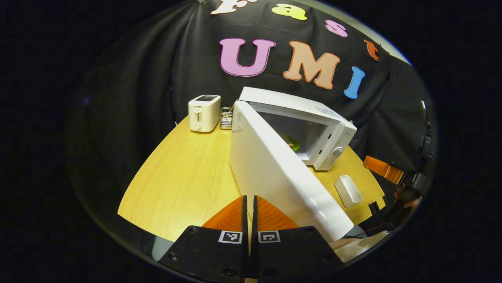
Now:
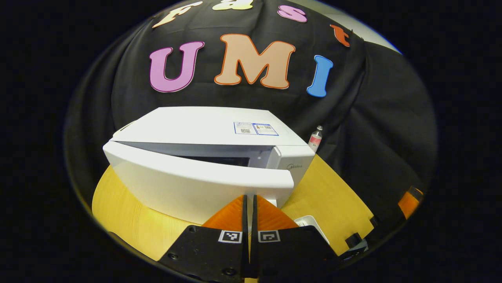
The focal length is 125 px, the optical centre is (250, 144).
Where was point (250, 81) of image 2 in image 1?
[307, 80]
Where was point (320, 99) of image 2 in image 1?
[352, 100]
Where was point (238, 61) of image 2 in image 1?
[301, 64]
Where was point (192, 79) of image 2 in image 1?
[264, 70]
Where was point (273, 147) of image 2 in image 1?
[339, 122]
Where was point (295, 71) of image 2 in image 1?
[337, 77]
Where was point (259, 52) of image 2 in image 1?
[316, 60]
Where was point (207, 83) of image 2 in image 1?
[274, 75]
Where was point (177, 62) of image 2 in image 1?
[251, 53]
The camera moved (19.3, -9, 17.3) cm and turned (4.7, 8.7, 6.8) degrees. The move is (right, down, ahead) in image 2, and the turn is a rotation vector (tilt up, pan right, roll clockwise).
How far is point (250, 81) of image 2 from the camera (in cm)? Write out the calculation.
In image 1: (307, 80)
Lens distortion: too large to triangulate
Depth by eye ≈ 49.7 cm
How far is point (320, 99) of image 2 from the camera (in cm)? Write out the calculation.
In image 1: (352, 100)
Lens distortion: too large to triangulate
Depth by eye ≈ 58.0 cm
